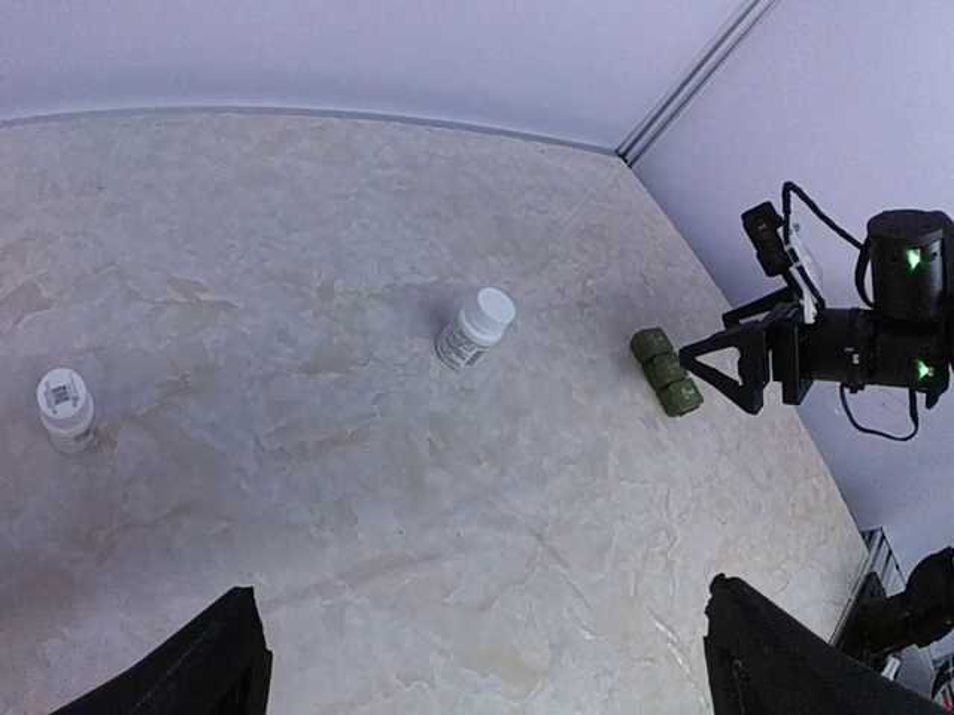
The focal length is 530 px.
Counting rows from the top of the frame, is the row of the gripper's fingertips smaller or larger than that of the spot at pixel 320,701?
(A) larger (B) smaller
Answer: (B) smaller
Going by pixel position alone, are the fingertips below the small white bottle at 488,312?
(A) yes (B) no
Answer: (A) yes
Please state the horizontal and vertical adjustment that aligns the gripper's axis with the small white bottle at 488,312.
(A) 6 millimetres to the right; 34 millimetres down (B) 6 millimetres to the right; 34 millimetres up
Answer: (A) 6 millimetres to the right; 34 millimetres down
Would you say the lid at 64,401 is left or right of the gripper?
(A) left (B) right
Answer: (A) left
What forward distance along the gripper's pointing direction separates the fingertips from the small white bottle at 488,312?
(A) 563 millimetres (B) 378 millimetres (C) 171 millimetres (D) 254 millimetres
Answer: (D) 254 millimetres
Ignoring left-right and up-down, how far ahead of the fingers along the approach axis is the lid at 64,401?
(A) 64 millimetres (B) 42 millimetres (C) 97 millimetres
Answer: (C) 97 millimetres
